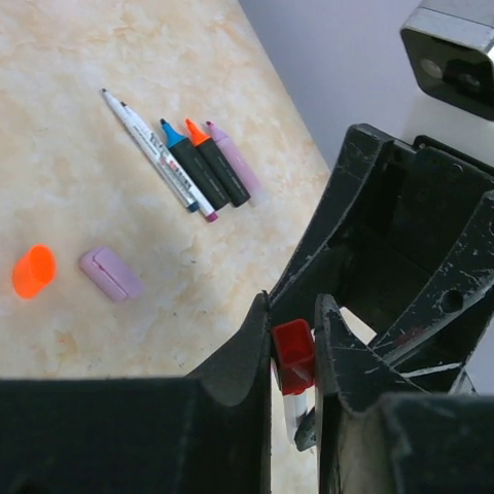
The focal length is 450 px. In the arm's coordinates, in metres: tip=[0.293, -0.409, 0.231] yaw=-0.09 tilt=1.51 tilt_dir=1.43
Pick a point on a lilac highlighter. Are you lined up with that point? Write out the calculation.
Lilac highlighter: at (101, 265)
Where the gripper would land if it went straight down: (56, 420)
Error right in the image: about -0.008 m, after correcting for the viewing angle (in raw pixels, the point is right of the landing spot)
Error up in the image: about 0.101 m
Image right, in the arm's axes = (cos(yaw), sin(yaw)) = (cos(-0.09), sin(-0.09)) = (0.996, -0.090)
Image up, in the arm's axes = (-sin(yaw), cos(yaw)) = (0.090, 0.996)
Move = error right * image right + error up * image up = -0.008 * (0.996, -0.090) + 0.101 * (0.090, 0.996) = (0.001, 0.101) m
New position = tip + move = (0.293, -0.409) + (0.001, 0.101) = (0.294, -0.308) m
Length of the move = sqrt(0.001^2 + 0.101^2) = 0.101 m
Lined up (within 0.02 m)? 0.101 >= 0.02, so no
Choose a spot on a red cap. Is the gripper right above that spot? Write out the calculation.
Red cap: at (292, 337)
Where the gripper would land if it went straight down: (56, 420)
Error right in the image: about -0.010 m, after correcting for the viewing angle (in raw pixels, the point is right of the landing spot)
Error up in the image: about -0.018 m, after correcting for the viewing angle (in raw pixels, the point is above the landing spot)
Image right, in the arm's axes = (cos(yaw), sin(yaw)) = (cos(-0.09), sin(-0.09)) = (0.996, -0.090)
Image up, in the arm's axes = (-sin(yaw), cos(yaw)) = (0.090, 0.996)
Move = error right * image right + error up * image up = -0.010 * (0.996, -0.090) + (-0.018) * (0.090, 0.996) = (-0.012, -0.017) m
New position = tip + move = (0.293, -0.409) + (-0.012, -0.017) = (0.281, -0.426) m
Length of the move = sqrt((-0.012)^2 + (-0.017)^2) = 0.021 m
Lined up (within 0.02 m)? 0.021 >= 0.02, so no
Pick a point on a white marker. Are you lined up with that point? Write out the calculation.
White marker: at (177, 180)
Where the gripper would land if it went straight down: (56, 420)
Error right in the image: about 0.035 m
Error up in the image: about 0.215 m
Image right, in the arm's axes = (cos(yaw), sin(yaw)) = (cos(-0.09), sin(-0.09)) = (0.996, -0.090)
Image up, in the arm's axes = (-sin(yaw), cos(yaw)) = (0.090, 0.996)
Move = error right * image right + error up * image up = 0.035 * (0.996, -0.090) + 0.215 * (0.090, 0.996) = (0.054, 0.211) m
New position = tip + move = (0.293, -0.409) + (0.054, 0.211) = (0.347, -0.198) m
Length of the move = sqrt(0.054^2 + 0.211^2) = 0.218 m
Lined up (within 0.02 m)? 0.218 >= 0.02, so no
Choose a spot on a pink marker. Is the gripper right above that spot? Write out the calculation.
Pink marker: at (225, 144)
Where the gripper would land if it went straight down: (56, 420)
Error right in the image: about 0.074 m
Error up in the image: about 0.287 m
Image right, in the arm's axes = (cos(yaw), sin(yaw)) = (cos(-0.09), sin(-0.09)) = (0.996, -0.090)
Image up, in the arm's axes = (-sin(yaw), cos(yaw)) = (0.090, 0.996)
Move = error right * image right + error up * image up = 0.074 * (0.996, -0.090) + 0.287 * (0.090, 0.996) = (0.100, 0.279) m
New position = tip + move = (0.293, -0.409) + (0.100, 0.279) = (0.393, -0.130) m
Length of the move = sqrt(0.100^2 + 0.279^2) = 0.296 m
Lined up (within 0.02 m)? 0.296 >= 0.02, so no
